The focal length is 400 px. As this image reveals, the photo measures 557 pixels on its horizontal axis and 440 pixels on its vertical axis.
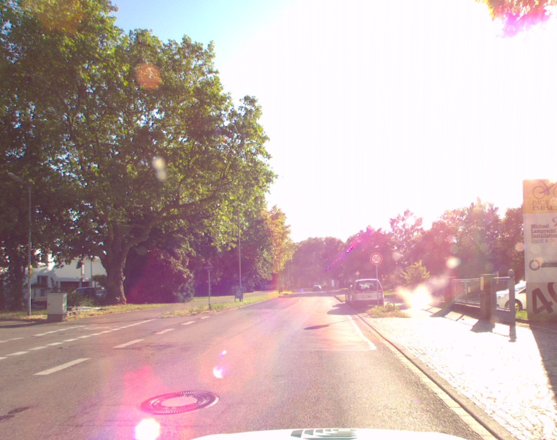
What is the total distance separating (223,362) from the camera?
24.5 ft

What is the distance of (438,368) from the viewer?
6.01m

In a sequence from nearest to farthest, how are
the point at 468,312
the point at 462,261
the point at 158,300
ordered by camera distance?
the point at 468,312 → the point at 158,300 → the point at 462,261

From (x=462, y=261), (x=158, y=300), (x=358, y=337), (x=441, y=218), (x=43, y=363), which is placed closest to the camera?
(x=43, y=363)

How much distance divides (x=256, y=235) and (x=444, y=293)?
34781 mm

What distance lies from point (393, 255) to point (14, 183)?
63.4 m

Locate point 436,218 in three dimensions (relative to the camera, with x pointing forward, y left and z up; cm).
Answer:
(5334, -2163, 12)

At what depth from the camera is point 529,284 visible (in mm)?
13592

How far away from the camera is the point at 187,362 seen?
7649 millimetres

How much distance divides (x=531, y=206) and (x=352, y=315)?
8543 millimetres

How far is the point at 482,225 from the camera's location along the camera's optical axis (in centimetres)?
4673

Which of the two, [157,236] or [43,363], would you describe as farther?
[157,236]

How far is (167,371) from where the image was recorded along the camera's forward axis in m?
6.95

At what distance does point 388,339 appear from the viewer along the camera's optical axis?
983cm

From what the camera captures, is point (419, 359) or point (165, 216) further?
point (165, 216)

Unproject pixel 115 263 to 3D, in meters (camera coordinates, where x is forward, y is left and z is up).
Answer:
(29.95, 11.50, -3.21)

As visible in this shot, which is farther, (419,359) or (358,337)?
(358,337)

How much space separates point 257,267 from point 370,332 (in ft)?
188

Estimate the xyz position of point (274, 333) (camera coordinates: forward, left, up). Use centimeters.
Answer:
(1178, 8, -337)

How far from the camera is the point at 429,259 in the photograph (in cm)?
4998

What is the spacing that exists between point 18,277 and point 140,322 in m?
13.3

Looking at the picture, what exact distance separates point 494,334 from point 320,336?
448cm

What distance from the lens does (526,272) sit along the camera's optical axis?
45.0 ft
